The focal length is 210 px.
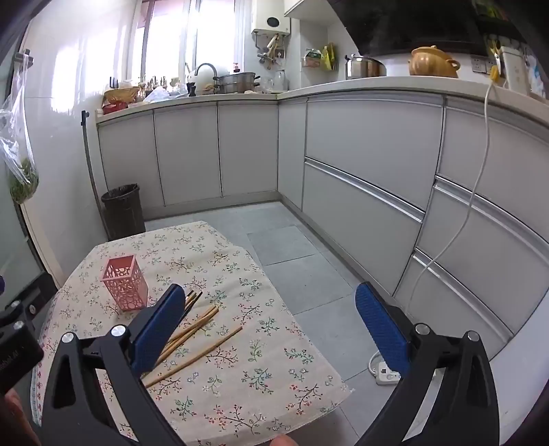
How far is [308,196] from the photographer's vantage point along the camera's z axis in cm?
111.1

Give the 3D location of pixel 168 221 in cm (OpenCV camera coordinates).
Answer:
(-67.8, -3.7, 129.7)

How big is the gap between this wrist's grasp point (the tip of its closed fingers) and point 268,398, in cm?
24.5

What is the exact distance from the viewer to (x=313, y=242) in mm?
1101

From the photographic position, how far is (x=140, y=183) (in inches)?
46.07

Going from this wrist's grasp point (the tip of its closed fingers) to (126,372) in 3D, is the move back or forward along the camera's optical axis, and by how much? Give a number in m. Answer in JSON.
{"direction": "back", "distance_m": 0.087}

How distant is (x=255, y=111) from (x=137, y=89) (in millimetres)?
845

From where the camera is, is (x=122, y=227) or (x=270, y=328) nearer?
(x=270, y=328)

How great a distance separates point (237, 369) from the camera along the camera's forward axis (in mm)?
284

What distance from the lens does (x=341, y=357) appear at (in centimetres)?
53.1

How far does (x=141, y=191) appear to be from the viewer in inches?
47.20

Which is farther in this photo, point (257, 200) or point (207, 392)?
point (257, 200)

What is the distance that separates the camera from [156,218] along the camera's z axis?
4.339 ft

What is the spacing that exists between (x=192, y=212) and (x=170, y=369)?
124.3 centimetres

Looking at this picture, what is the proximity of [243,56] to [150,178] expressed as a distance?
133.3 centimetres

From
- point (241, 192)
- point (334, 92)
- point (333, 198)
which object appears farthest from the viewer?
point (241, 192)

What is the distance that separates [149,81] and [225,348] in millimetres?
2004

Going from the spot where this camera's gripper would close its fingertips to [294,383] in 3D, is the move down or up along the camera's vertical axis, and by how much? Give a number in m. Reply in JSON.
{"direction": "down", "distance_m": 0.206}

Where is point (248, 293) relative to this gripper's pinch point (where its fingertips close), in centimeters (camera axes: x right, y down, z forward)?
(-4.9, 10.7, 31.0)

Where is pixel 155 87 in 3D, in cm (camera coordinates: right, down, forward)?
(-99.9, -120.9, 133.5)

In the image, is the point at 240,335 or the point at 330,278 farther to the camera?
the point at 330,278

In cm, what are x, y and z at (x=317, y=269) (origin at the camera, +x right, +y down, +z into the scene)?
(20.6, 18.8, 91.1)

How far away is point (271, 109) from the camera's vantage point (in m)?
1.243

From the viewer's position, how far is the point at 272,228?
1.236m

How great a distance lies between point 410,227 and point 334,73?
1.513 meters

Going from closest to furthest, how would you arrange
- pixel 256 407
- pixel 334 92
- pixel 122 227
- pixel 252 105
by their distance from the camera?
pixel 256 407 < pixel 334 92 < pixel 122 227 < pixel 252 105

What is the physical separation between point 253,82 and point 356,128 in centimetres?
104.9
